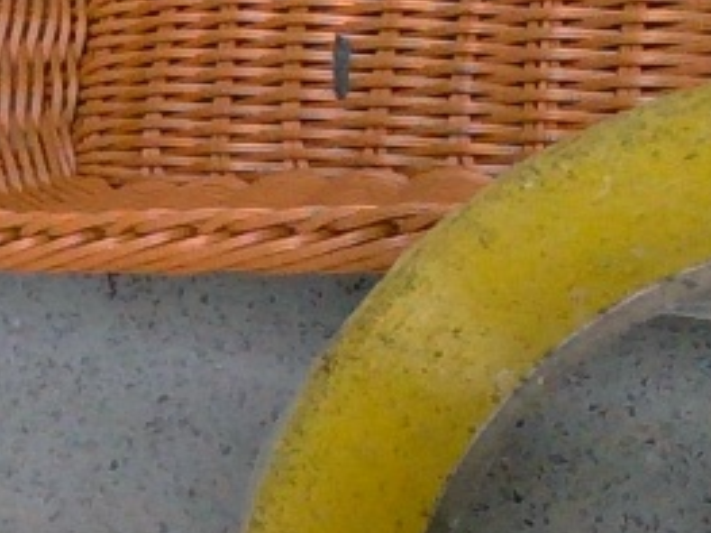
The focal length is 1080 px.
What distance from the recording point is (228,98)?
30.4 cm

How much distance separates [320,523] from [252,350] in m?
0.207

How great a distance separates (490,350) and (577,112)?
0.193 m

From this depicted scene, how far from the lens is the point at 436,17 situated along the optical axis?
292 millimetres

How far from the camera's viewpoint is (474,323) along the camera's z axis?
0.305 ft

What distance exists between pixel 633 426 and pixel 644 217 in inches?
6.91

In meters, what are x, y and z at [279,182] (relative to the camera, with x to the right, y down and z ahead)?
(-0.020, -0.021, 0.283)

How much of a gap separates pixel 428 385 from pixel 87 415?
0.767ft

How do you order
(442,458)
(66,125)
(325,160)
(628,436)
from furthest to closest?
(66,125)
(325,160)
(628,436)
(442,458)

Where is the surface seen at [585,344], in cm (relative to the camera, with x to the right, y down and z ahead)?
(1.9, 0.7, 9.3)

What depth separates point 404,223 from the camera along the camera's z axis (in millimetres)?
220

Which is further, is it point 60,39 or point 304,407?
point 60,39

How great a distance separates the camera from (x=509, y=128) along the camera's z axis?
0.918 ft

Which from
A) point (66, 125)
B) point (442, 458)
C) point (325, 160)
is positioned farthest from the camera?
point (66, 125)

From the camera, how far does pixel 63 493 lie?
0.303 metres

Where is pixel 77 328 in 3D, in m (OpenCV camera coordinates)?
(-0.083, 0.018, 0.316)

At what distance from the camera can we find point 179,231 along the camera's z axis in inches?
9.30

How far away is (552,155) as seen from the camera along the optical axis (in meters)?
0.097

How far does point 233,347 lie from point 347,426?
0.685 feet

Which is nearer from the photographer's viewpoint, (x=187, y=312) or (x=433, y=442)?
(x=433, y=442)

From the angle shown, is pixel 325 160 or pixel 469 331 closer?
pixel 469 331

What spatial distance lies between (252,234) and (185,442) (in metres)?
0.088

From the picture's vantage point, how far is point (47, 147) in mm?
309
